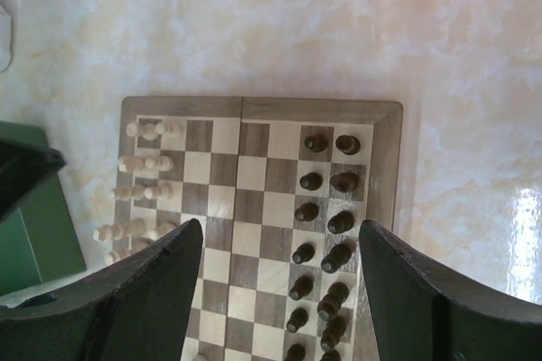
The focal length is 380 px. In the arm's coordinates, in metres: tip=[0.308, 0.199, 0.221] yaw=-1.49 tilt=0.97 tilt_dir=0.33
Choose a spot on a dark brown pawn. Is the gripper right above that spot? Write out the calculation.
Dark brown pawn: at (341, 222)
Where the gripper would land: (358, 213)
Offset right in the picture: about -0.009 m
Offset up in the picture: about -0.006 m
Picture right, in the arm's axes = (cos(yaw), sin(yaw)) = (cos(-1.49), sin(-1.49)) = (0.081, -0.997)
Picture up, in the arm's axes = (-sin(yaw), cos(yaw)) = (0.997, 0.081)
Move = offset right * picture right + offset up * picture up = -0.009 * (0.081, -0.997) + (-0.006) * (0.997, 0.081) = (-0.007, 0.008) m
New position = tip + move = (0.308, 0.199) + (-0.007, 0.008) = (0.301, 0.207) m
Length of the move = sqrt((-0.007)^2 + 0.008^2) = 0.011 m
Lined up (within 0.02 m)? 0.011 < 0.02, so yes
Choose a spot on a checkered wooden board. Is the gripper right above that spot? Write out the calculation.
Checkered wooden board: at (239, 164)
Where the gripper would land: (358, 213)
Offset right in the picture: about -0.110 m
Offset up in the picture: about 0.044 m
Picture right, in the arm's axes = (cos(yaw), sin(yaw)) = (cos(-1.49), sin(-1.49)) = (0.081, -0.997)
Picture up, in the arm's axes = (-sin(yaw), cos(yaw)) = (0.997, 0.081)
Move = offset right * picture right + offset up * picture up = -0.110 * (0.081, -0.997) + 0.044 * (0.997, 0.081) = (0.035, 0.113) m
New position = tip + move = (0.308, 0.199) + (0.035, 0.113) = (0.343, 0.312) m
Length of the move = sqrt(0.035^2 + 0.113^2) = 0.118 m
Lined up (within 0.02 m)? 0.118 >= 0.02, so no
